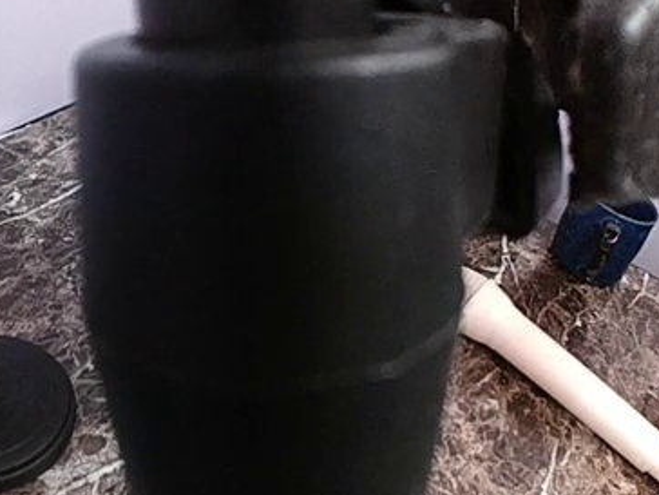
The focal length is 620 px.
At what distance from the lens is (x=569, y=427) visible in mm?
426

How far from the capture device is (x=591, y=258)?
1.856ft

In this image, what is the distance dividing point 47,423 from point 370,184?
34.4cm

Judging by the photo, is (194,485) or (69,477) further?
(69,477)

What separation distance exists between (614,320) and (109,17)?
650 mm

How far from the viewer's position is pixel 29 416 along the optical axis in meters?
0.316

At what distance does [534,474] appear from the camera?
15.15 inches

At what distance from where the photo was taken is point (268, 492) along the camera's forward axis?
0.127ft

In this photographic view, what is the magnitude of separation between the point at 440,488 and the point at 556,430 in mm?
115

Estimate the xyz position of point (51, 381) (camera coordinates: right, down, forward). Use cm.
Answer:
(-16.7, 7.9, 34.2)

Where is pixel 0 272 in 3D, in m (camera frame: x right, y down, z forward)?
(-0.247, 0.016, 0.423)

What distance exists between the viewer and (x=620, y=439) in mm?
403

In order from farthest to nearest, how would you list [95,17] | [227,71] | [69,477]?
[95,17], [69,477], [227,71]

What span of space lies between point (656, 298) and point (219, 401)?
2.190ft

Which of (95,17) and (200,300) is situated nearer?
(200,300)

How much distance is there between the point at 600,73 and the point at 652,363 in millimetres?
554

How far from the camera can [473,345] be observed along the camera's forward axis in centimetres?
47.4

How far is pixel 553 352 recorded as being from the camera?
43.7 centimetres

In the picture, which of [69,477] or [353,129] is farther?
[69,477]

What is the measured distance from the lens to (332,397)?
1.39 inches

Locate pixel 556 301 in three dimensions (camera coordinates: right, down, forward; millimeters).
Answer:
(210, 47, 548)

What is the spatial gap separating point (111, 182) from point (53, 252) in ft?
1.539

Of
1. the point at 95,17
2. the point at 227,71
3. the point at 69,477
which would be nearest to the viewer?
the point at 227,71
